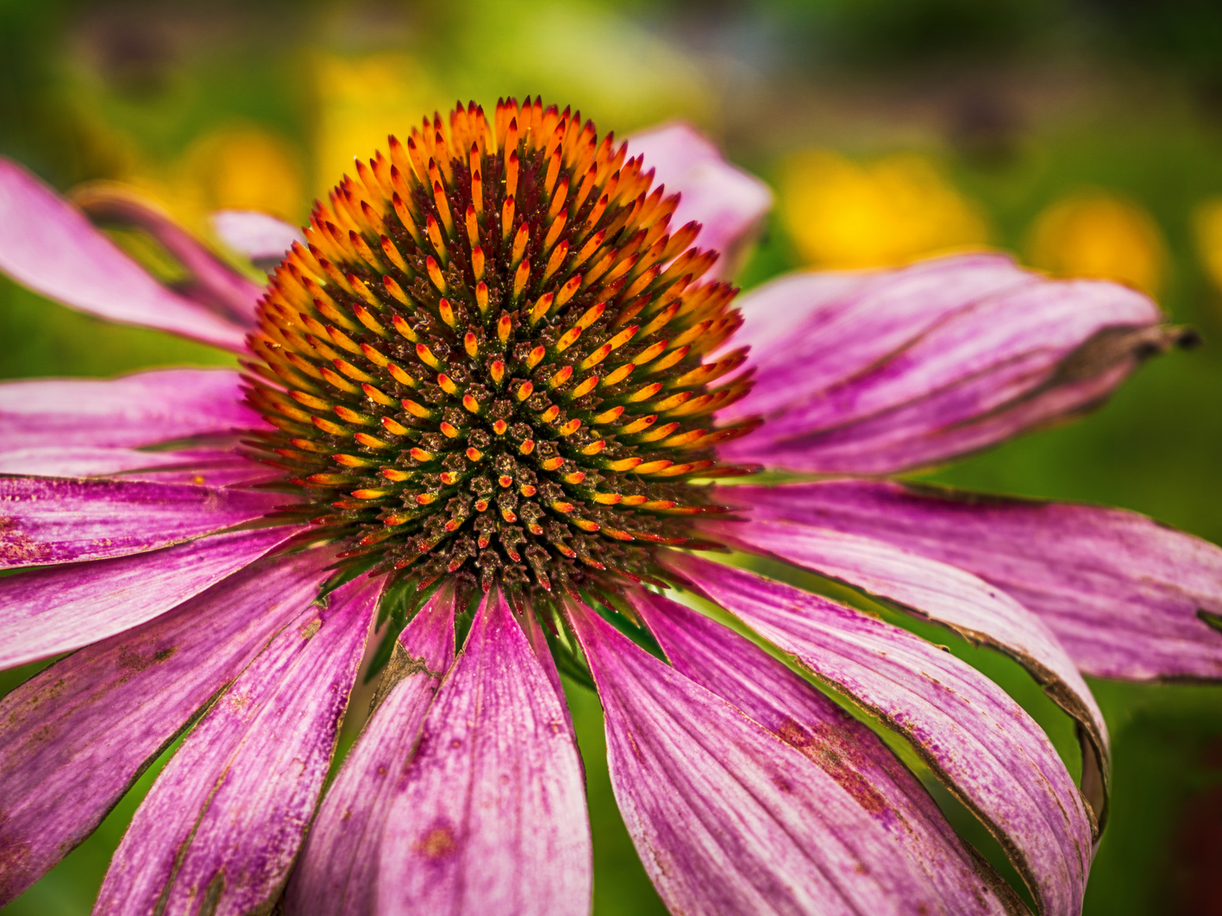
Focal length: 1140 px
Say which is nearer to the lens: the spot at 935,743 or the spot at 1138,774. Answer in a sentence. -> Comparing the spot at 935,743 and the spot at 1138,774, the smaller distance from the camera belongs to the spot at 935,743.
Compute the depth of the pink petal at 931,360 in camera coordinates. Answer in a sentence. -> In this image, the depth of the pink petal at 931,360 is roughly 0.075 m.
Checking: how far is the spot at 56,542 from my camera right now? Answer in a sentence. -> The distance between the lens and the spot at 56,542 is 0.058 m.
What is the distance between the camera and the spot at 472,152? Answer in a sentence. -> The distance between the lens and the spot at 472,152 is 0.070 m.
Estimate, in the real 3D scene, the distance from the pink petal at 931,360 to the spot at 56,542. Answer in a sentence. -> Measured point to point, the pink petal at 931,360 and the spot at 56,542 are 0.055 m apart.
